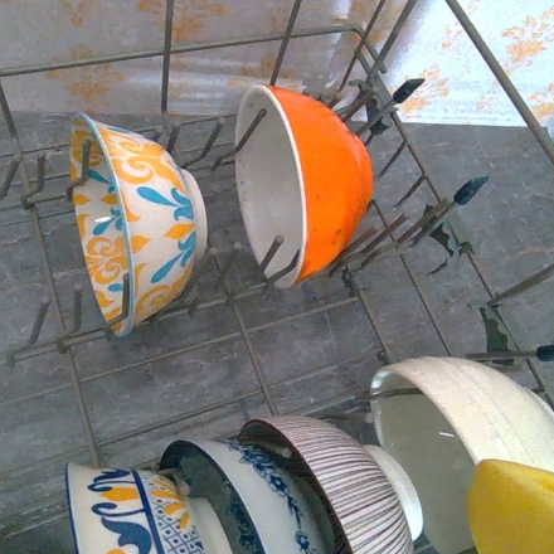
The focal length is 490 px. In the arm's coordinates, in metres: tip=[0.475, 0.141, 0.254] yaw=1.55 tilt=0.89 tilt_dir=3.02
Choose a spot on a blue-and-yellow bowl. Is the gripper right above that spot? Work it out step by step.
Blue-and-yellow bowl: at (126, 542)
Spot straight below the gripper: (192, 503)
Gap right in the picture ~ -0.024 m
Gap up in the picture ~ -0.013 m
Picture right, in the arm's axes = (cos(yaw), sin(yaw)) = (cos(1.55), sin(1.55)) = (0.021, 1.000)
Picture up, in the arm's axes = (-sin(yaw), cos(yaw)) = (-1.000, 0.021)
Move = gap right * picture right + gap up * picture up = -0.024 * (0.021, 1.000) + (-0.013) * (-1.000, 0.021) = (0.012, -0.024) m
Target = tip + move = (0.475, 0.141) + (0.012, -0.024) = (0.487, 0.117) m
Distance to move = sqrt(0.012**2 + (-0.024)**2) = 0.027 m
Lined up (within 0.02 m)? 0.027 >= 0.02, so no
